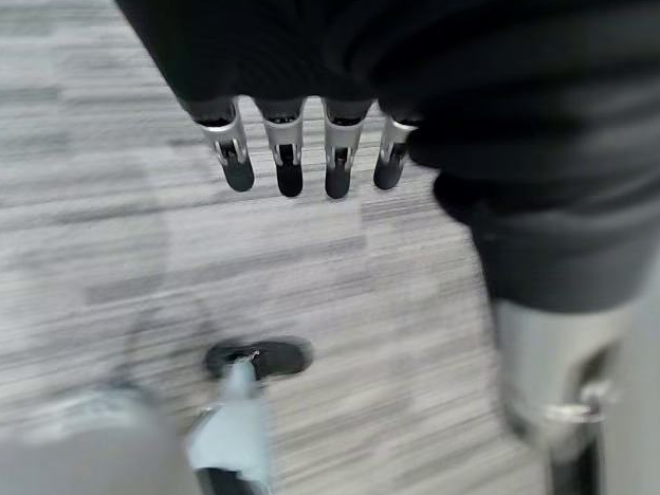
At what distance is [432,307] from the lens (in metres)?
0.69

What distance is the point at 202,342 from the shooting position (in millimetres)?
557

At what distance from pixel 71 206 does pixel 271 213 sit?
0.30 meters

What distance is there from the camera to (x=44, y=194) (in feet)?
1.66

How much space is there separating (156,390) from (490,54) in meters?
0.64

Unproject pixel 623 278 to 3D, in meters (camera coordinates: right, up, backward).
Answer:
(0.057, -0.006, -0.063)

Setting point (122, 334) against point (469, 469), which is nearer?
point (122, 334)

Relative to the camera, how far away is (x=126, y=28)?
0.54 m

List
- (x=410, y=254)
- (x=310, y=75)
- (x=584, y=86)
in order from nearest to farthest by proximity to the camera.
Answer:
(x=584, y=86), (x=310, y=75), (x=410, y=254)

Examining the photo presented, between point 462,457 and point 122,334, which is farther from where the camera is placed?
point 462,457

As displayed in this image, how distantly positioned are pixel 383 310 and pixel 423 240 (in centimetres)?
16.8

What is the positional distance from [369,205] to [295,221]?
0.15 m

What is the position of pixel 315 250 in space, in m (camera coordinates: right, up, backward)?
(-0.027, -0.006, -0.617)

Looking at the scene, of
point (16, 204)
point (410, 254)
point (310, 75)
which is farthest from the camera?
point (410, 254)

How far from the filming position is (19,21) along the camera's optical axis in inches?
19.78

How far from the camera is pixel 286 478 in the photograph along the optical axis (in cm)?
59.9

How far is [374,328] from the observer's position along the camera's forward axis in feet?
2.13

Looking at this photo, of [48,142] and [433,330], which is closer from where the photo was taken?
[48,142]

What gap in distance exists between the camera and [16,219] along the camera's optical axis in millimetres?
495

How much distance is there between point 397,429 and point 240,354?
373mm

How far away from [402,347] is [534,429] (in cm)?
58.8

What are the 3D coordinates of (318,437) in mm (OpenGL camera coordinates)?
(-22, -366, -617)

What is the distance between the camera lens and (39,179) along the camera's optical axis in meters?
0.51
